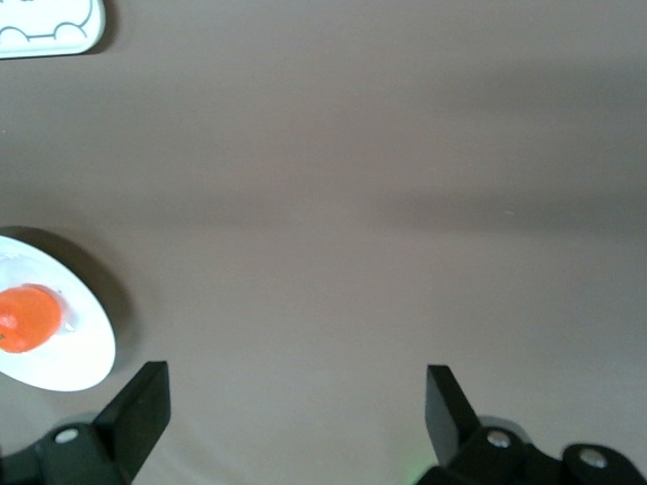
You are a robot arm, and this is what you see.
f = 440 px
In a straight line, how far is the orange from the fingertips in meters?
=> approximately 0.448 metres
